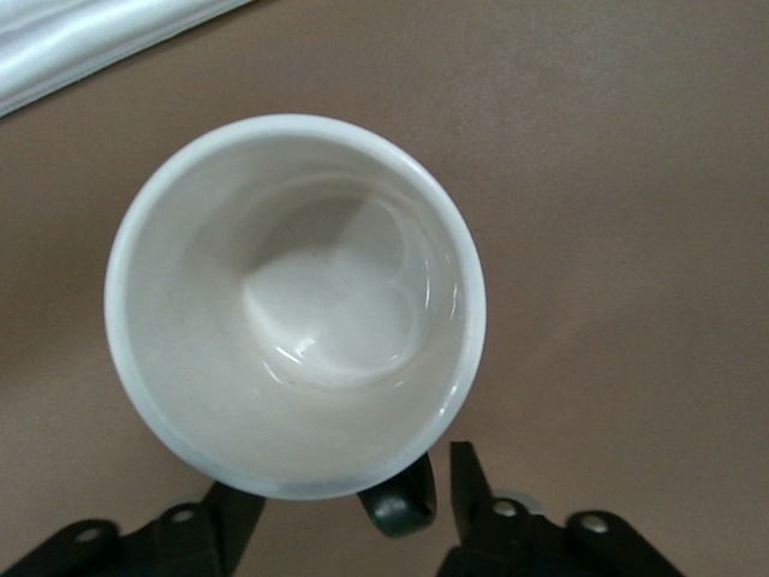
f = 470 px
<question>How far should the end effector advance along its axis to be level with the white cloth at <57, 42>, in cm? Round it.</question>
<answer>about 4 centimeters</answer>
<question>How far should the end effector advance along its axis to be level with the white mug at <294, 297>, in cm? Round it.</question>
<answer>about 3 centimeters</answer>
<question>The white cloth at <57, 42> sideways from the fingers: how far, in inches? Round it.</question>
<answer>5 inches to the left</answer>
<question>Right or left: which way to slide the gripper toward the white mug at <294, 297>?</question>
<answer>left</answer>
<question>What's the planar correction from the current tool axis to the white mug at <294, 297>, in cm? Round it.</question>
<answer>3 centimeters to the left, 5 centimeters up</answer>
